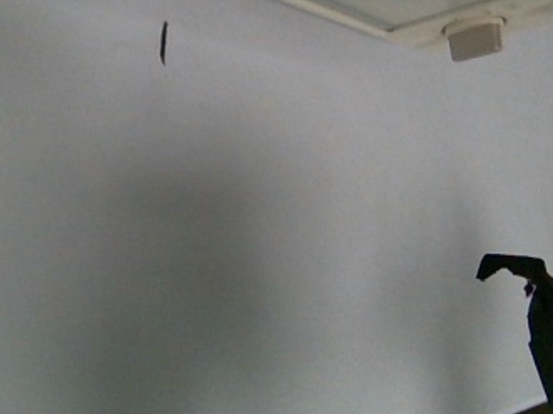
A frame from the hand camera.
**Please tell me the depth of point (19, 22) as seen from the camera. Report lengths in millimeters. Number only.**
263

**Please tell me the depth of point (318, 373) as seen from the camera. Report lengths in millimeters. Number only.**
390

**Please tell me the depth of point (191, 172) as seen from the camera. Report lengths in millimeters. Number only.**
329

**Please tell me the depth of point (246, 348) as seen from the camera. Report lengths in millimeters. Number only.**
347

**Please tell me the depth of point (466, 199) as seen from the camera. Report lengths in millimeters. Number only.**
558

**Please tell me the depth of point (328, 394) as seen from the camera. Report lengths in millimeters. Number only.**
395

